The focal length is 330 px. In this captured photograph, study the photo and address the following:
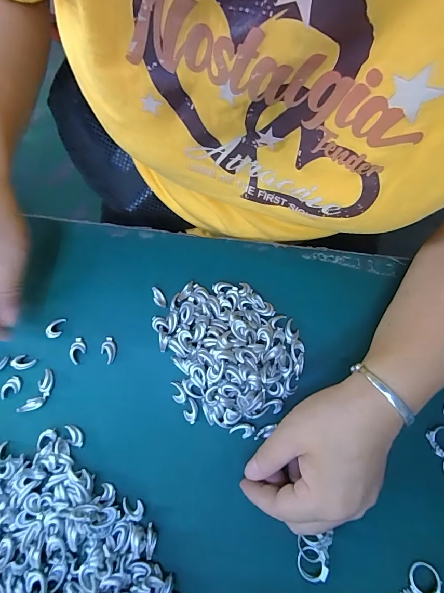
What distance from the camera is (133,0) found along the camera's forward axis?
0.489 ft

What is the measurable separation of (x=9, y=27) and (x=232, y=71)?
0.697ft

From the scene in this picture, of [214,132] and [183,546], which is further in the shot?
[183,546]

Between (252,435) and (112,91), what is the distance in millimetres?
253

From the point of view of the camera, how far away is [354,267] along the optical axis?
0.939ft

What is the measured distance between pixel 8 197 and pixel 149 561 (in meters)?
0.288

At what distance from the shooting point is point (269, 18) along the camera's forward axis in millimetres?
137

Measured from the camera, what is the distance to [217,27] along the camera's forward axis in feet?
0.486

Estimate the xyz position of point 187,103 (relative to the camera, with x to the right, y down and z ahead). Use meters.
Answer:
(-0.019, -0.108, 0.185)

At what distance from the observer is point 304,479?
20.7 cm

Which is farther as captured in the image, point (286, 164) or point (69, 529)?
point (69, 529)

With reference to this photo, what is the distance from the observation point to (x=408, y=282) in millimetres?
248

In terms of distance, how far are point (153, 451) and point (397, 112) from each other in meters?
0.282

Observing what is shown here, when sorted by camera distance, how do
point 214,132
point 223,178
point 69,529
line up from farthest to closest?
point 69,529, point 223,178, point 214,132

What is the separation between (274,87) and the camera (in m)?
0.156

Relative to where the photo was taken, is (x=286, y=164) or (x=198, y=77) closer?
(x=198, y=77)

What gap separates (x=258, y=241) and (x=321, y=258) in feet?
0.195

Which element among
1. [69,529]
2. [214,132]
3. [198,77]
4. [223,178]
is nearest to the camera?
[198,77]

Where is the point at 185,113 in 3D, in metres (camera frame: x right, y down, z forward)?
(-0.020, -0.105, 0.189)

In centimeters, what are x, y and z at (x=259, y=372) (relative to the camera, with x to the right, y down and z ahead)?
(3.1, 6.0, 26.4)

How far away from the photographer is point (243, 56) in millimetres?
150

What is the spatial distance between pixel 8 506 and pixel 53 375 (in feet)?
0.323

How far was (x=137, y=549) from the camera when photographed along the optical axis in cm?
25.5
